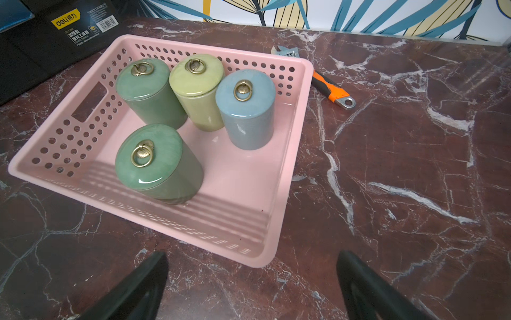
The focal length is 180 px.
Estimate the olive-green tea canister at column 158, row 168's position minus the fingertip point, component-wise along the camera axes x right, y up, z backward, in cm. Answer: -10.2, 4.0, -10.2
